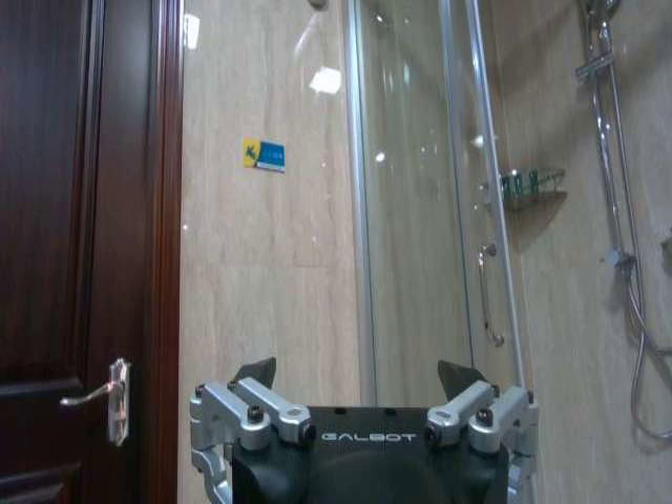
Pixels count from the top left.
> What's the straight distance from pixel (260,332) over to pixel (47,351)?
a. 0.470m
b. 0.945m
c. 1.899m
a
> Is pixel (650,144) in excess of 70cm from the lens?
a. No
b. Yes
b
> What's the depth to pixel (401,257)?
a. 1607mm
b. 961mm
b
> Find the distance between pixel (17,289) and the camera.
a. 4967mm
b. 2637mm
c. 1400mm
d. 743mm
d
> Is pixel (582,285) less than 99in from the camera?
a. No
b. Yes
b
